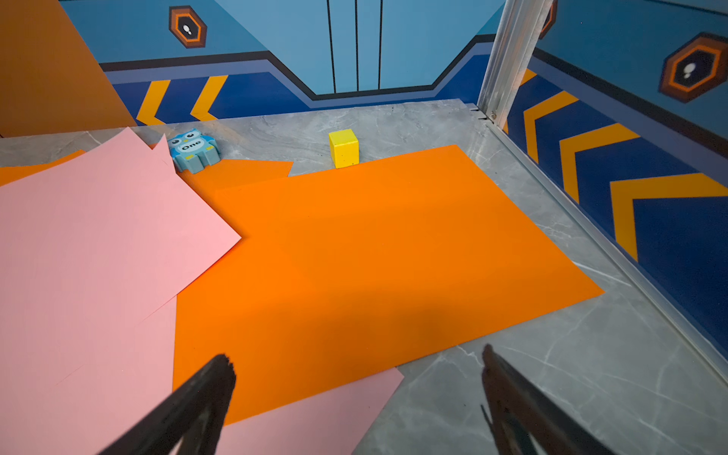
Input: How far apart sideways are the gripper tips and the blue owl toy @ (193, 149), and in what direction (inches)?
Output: Left by 8 inches
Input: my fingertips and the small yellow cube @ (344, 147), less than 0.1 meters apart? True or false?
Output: False
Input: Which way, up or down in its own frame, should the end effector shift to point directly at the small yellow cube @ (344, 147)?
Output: Up
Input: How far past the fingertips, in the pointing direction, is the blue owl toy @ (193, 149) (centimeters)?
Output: About 25 centimeters
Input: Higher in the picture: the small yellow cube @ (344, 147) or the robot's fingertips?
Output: The small yellow cube @ (344, 147)
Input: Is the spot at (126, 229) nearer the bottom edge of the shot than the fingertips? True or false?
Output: False
